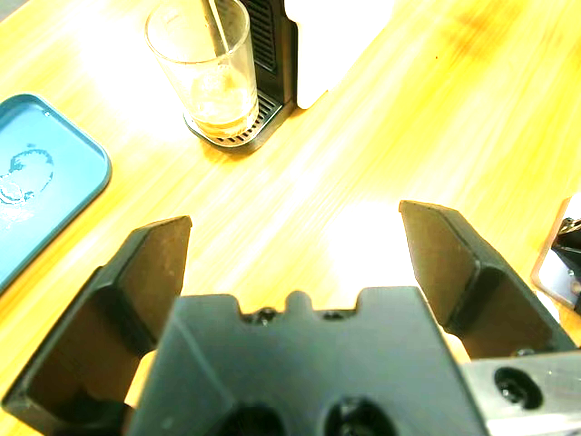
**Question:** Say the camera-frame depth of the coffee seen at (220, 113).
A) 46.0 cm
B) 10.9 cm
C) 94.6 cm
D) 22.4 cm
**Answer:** D)

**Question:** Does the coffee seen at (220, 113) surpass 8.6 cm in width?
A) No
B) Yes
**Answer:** A)

